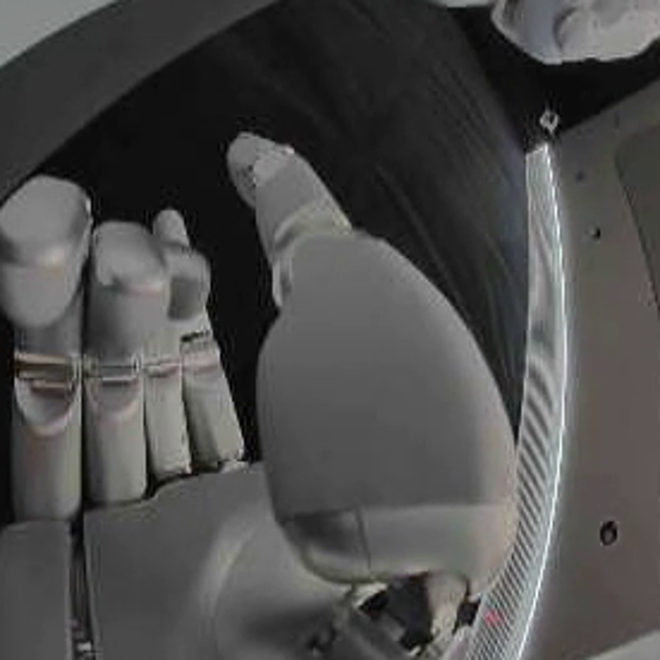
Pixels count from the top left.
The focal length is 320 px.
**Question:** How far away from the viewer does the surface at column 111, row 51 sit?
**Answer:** Around 17.6 centimetres.

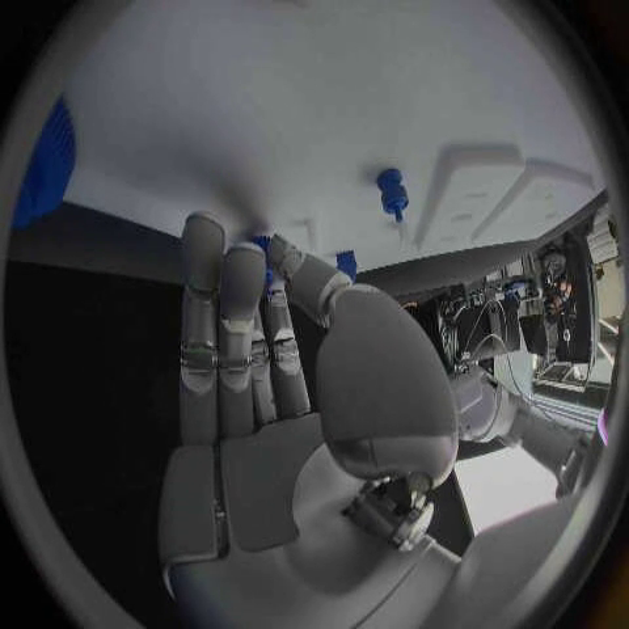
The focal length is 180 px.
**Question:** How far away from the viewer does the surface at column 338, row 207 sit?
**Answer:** Around 10.6 centimetres.

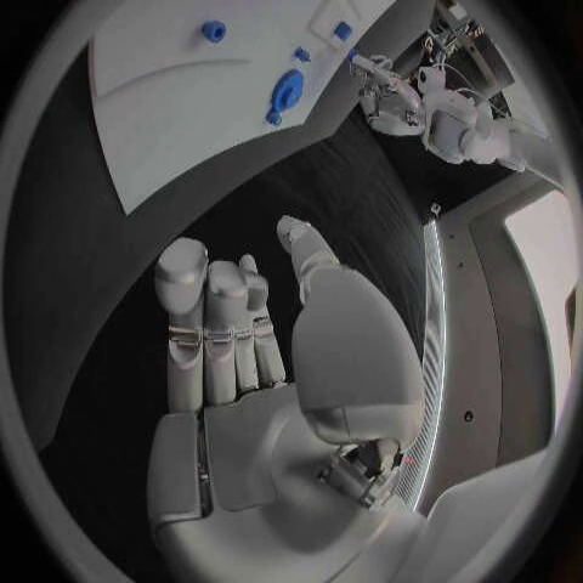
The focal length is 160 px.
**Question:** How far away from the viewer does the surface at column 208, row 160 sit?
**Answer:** Around 19.4 centimetres.

